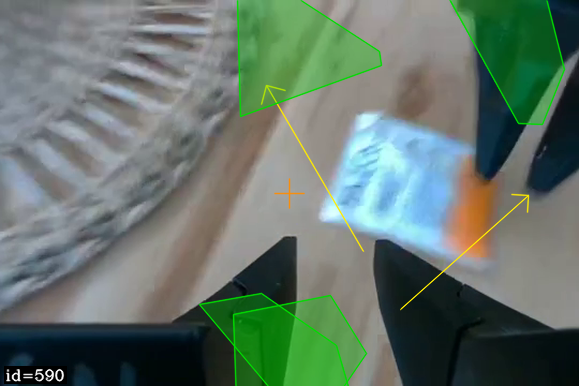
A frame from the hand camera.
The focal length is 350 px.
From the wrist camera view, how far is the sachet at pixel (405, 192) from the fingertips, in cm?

about 8.1 centimetres

